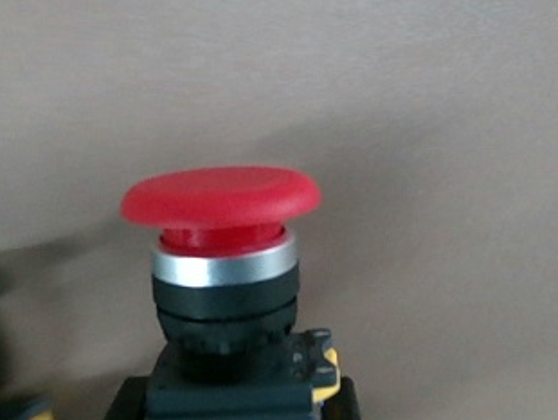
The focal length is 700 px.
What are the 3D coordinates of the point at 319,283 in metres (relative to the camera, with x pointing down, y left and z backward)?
(0.018, -0.010, -0.174)

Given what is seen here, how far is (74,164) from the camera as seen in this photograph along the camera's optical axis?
168 millimetres

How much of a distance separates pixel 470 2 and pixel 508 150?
0.120 feet

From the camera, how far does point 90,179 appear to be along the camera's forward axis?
0.555ft

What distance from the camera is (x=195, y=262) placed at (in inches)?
5.00

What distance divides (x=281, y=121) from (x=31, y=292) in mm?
75

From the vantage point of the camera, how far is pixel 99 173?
0.554 feet

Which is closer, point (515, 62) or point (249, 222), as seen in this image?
point (249, 222)

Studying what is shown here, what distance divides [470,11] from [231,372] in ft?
0.322

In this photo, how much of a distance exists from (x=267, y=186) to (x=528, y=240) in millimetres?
75

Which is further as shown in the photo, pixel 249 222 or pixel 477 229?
pixel 477 229

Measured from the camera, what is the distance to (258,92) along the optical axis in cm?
16.5

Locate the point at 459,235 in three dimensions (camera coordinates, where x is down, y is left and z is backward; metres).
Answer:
(0.006, -0.044, -0.172)

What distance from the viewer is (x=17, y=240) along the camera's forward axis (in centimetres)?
17.2

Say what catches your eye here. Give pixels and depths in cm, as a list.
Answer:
- red cap [222,204]: 12.8 cm

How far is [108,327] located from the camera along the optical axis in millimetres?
176

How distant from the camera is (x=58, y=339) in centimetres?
17.7

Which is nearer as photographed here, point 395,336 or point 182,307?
point 182,307
